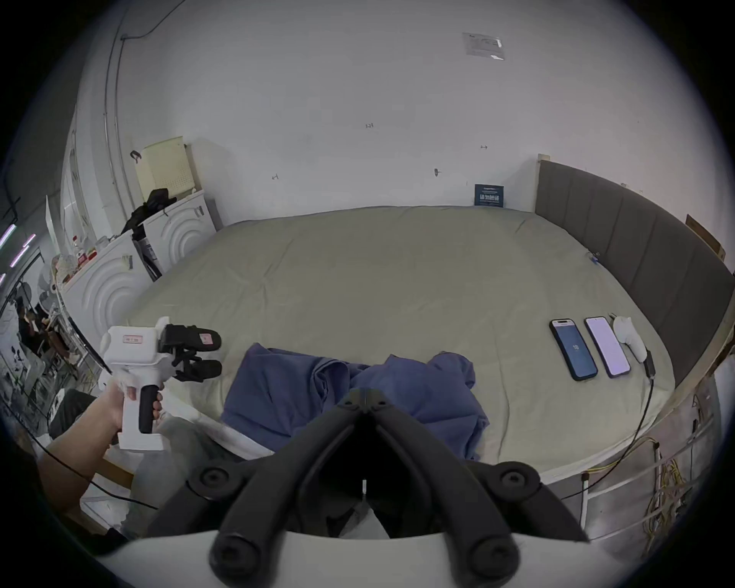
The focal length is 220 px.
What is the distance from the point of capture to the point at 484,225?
0.80 meters

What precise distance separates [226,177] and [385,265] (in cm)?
145.7

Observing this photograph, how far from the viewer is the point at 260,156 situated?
3.627 feet

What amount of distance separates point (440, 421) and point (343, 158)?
1.27 metres

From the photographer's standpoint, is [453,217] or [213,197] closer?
[453,217]

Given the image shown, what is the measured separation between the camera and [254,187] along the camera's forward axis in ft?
4.09

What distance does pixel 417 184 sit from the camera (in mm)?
1093

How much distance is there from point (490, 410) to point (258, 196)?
162.6cm

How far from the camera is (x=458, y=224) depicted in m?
0.82

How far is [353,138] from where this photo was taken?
98.9 cm

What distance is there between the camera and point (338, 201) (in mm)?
1229

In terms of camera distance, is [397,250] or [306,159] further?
[306,159]

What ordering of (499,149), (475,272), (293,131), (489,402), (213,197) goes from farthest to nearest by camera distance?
(213,197) → (293,131) → (499,149) → (475,272) → (489,402)

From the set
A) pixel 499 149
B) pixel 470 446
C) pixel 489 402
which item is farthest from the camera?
pixel 499 149

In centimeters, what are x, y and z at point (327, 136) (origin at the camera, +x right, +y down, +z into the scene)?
(-22.6, -88.0, 99.8)

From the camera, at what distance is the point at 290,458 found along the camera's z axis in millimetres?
53

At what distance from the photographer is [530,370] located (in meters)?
0.30

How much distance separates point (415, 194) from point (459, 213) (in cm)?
30.2

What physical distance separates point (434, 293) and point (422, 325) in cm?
10.5

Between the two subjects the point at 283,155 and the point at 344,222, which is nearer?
the point at 344,222

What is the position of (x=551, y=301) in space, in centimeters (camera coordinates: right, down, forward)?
(44.4, 1.6, 40.5)

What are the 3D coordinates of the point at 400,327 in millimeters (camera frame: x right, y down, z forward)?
(64, 65, 422)

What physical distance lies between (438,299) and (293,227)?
843 millimetres
